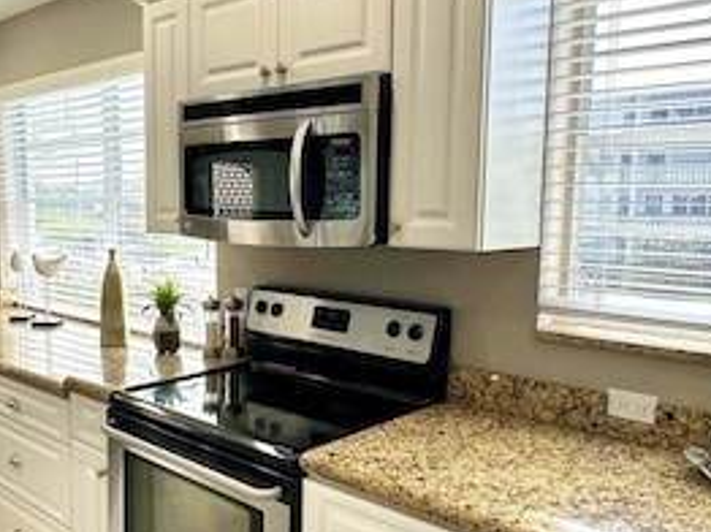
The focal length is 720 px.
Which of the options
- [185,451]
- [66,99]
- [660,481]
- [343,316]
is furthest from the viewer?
[66,99]

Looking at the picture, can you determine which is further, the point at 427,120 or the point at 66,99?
the point at 66,99

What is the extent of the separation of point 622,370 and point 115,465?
4.67 feet

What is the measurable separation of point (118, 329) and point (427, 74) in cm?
171

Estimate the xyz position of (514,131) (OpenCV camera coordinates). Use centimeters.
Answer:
(38, -32, 180)

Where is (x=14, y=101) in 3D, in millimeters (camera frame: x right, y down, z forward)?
(-1827, -872, 3713)

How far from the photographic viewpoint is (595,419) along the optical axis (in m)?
1.85

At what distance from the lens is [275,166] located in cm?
202

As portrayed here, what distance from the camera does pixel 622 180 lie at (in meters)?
1.87

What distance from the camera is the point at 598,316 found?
6.27 feet

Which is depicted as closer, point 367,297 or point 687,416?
point 687,416

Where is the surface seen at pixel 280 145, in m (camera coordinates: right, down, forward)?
(-0.22, -0.34, 2.01)

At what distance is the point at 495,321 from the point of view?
203 cm

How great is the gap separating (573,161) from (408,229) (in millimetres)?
480

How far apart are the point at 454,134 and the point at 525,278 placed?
0.47 m

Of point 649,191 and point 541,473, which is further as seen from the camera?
point 649,191

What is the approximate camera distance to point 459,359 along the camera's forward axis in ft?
6.88

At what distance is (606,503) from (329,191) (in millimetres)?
992

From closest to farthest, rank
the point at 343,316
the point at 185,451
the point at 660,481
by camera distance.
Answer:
1. the point at 660,481
2. the point at 185,451
3. the point at 343,316

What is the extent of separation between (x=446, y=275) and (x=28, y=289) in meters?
2.65

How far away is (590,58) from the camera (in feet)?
6.21

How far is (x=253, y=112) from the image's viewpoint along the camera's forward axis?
209 centimetres

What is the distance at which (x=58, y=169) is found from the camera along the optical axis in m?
3.54
